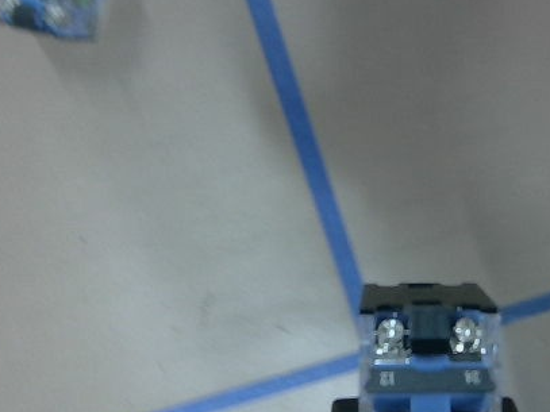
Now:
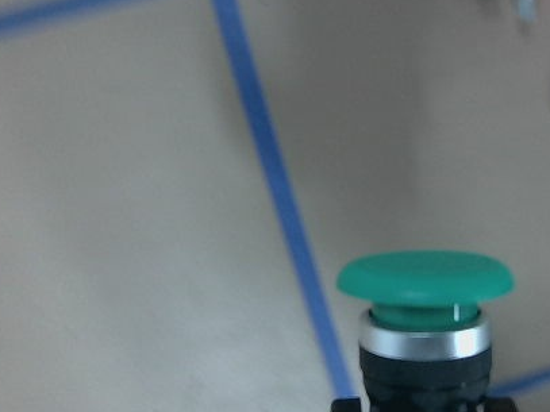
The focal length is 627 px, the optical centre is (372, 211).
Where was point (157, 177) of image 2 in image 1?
[162, 80]
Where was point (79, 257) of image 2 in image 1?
[87, 165]
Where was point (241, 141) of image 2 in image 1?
[245, 39]
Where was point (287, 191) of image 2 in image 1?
[294, 92]
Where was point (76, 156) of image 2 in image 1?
[81, 58]
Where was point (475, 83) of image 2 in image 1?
out of view
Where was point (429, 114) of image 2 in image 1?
[439, 6]
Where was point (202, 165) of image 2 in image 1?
[206, 66]
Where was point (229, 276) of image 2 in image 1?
[238, 184]
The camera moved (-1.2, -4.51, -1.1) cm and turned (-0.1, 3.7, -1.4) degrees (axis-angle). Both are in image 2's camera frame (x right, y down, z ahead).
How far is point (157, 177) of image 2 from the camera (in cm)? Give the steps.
Same point in image 1: (162, 80)
Lens distortion: small
Corrected for the turn = (162, 80) rotated by (0.1, -3.7, 1.4) degrees = (119, 70)
Parallax in y = 70 - 177 = -107 px
Pixels from centre = 70 - 211 = -141 px
Depth = (focal length × move down - pixels from centre × move ahead) / parallax = (627 × (-4.51) - (-141) × (-1.1)) / (-107) = (-2827.77 - 155.1) / (-107) = -2982.87 / (-107) = 27.9 cm
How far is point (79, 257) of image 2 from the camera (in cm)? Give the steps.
Same point in image 1: (87, 165)
Lens distortion: small
Corrected for the turn = (87, 165) rotated by (0.1, -3.7, 1.4) degrees = (38, 155)
Parallax in y = 155 - 257 = -102 px
Pixels from centre = 155 - 211 = -56 px
Depth = (focal length × move down - pixels from centre × move ahead) / parallax = (627 × (-4.51) - (-56) × (-1.1)) / (-102) = (-2827.77 - 61.6) / (-102) = -2889.37 / (-102) = 28.3 cm
